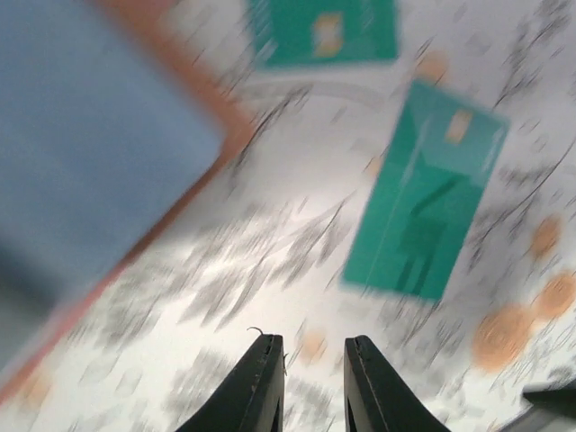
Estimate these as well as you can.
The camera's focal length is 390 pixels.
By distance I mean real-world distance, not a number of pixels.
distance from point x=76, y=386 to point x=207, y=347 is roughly 44 mm
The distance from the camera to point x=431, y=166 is 154 mm.
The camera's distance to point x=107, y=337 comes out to 133 mm.
